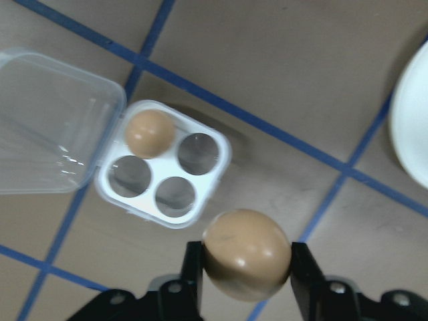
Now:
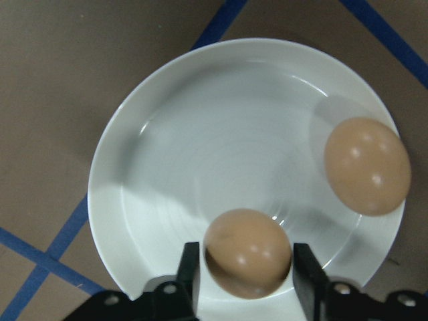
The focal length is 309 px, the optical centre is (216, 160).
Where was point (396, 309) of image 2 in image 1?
on the gripper
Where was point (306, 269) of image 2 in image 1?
on the gripper
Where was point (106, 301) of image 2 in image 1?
on the gripper
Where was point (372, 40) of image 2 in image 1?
out of view
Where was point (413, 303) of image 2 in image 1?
on the gripper
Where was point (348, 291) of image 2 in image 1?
on the gripper
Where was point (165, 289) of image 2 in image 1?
on the gripper
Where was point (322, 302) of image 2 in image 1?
on the gripper
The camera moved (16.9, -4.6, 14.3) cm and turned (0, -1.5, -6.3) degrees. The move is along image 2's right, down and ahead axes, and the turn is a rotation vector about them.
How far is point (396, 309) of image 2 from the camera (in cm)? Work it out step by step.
Match in image 1: it moves with the camera, so can't triangulate
Depth ≈ 9.6 cm
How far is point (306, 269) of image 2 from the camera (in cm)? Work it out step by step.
Match in image 1: it moves with the camera, so can't triangulate
Depth ≈ 12.5 cm
